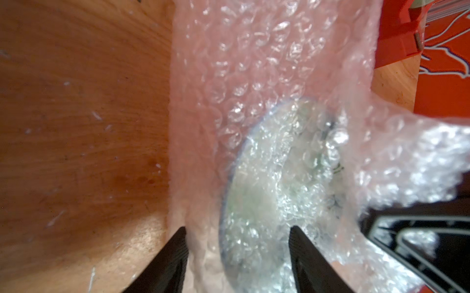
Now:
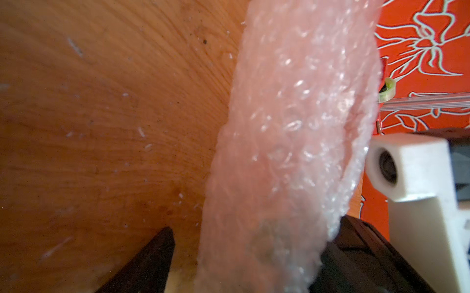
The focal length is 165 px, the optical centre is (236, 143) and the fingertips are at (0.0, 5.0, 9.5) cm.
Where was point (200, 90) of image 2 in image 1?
[149, 59]
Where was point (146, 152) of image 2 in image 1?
[108, 133]
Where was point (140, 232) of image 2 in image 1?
[126, 201]
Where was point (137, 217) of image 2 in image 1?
[119, 189]
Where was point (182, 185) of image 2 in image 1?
[157, 156]
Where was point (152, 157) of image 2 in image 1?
[116, 136]
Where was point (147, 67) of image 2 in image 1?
[80, 49]
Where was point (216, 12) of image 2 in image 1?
out of view
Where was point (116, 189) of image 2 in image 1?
[90, 169]
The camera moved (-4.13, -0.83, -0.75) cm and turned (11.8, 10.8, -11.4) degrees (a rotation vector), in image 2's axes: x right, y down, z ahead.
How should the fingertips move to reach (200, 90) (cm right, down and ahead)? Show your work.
Same point in image 1: (149, 59)
Lens distortion: small
Corrected for the turn = (149, 59) rotated by (-11.8, -10.8, 11.4) degrees = (132, 73)
Shift in x = 132 - 200 = -68 px
Pixels from centre = 132 - 236 = -104 px
Depth = (focal length * move right - pixels from centre * move ahead) / shift = (165 * (-4.13) - (-104) * (-0.75)) / (-68) = (-681.45 - 78) / (-68) = -759.45 / (-68) = 11.2 cm
Right of the camera ≈ -2.5 cm
Down from the camera ≈ -3.3 cm
Offset = (right, down, depth) - fingertips = (-2.5, -3.3, 11.2) - (0.0, 5.0, 9.5) = (-2.5, -8.3, 1.7) cm
Between the fingers? no
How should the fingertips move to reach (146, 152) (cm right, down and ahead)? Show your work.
Same point in image 1: (108, 133)
Lens distortion: small
Corrected for the turn = (108, 133) rotated by (-11.8, -10.8, 11.4) degrees = (53, 135)
Shift in x = 53 - 146 = -93 px
Pixels from centre = 53 - 236 = -183 px
Depth = (focal length * move right - pixels from centre * move ahead) / shift = (165 * (-4.13) - (-183) * (-0.75)) / (-93) = (-681.45 - 137.25) / (-93) = -818.7 / (-93) = 8.8 cm
Right of the camera = (x - centre x) * depth / focal length = (146 - 236) * 8.8 / 165 = -4.8 cm
Down from the camera = (y - centre y) * depth / focal length = (152 - 143) * 8.8 / 165 = 0.5 cm
Offset = (right, down, depth) - fingertips = (-4.8, 0.5, 8.8) - (0.0, 5.0, 9.5) = (-4.8, -4.5, -0.7) cm
Between the fingers? no
